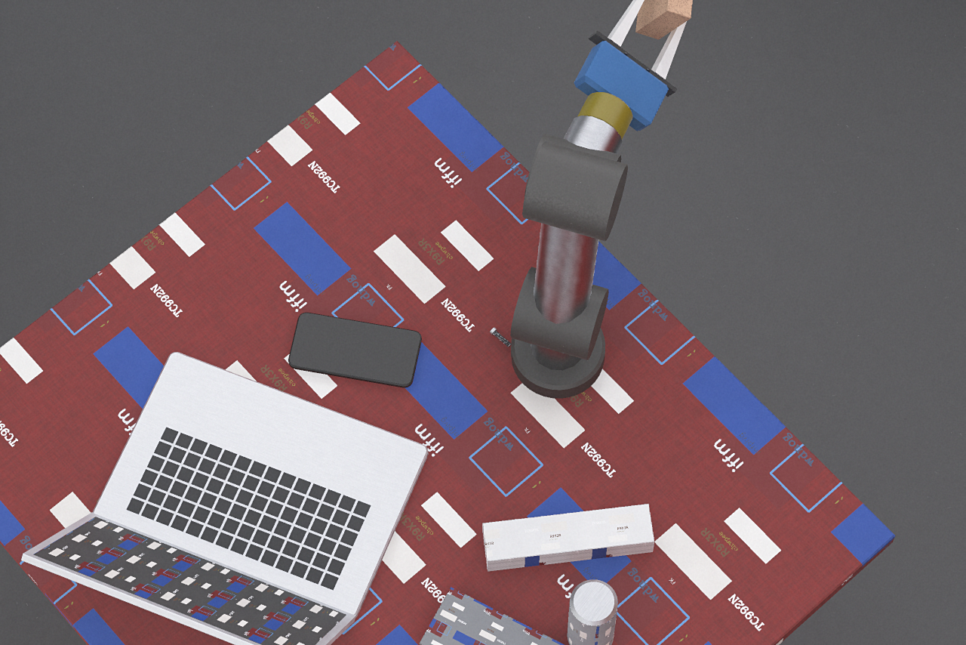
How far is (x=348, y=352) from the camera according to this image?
3073 millimetres

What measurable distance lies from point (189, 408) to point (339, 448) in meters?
0.185

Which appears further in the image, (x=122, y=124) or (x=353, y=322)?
(x=122, y=124)

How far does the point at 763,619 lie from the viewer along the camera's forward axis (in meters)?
2.944

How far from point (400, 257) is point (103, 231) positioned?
1.019m

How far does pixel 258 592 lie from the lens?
9.542 ft

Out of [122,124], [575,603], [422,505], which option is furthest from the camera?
[122,124]

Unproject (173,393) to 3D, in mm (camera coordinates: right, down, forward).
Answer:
(-367, 84, 3050)

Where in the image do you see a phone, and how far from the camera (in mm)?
(355, 350), 3074 mm

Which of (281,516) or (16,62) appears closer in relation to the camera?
(281,516)

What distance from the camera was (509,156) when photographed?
125.38 inches

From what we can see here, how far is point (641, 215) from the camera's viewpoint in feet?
13.197

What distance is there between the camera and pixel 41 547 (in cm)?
282.8

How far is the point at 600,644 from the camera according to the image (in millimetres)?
2881

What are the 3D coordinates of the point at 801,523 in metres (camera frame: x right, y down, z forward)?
(0.372, 0.234, 2.991)

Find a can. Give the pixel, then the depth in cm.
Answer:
(592,614), 281.0 cm

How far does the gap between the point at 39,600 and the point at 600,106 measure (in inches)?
50.72

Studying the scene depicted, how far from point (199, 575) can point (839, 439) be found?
129.8cm

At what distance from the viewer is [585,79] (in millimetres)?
3022
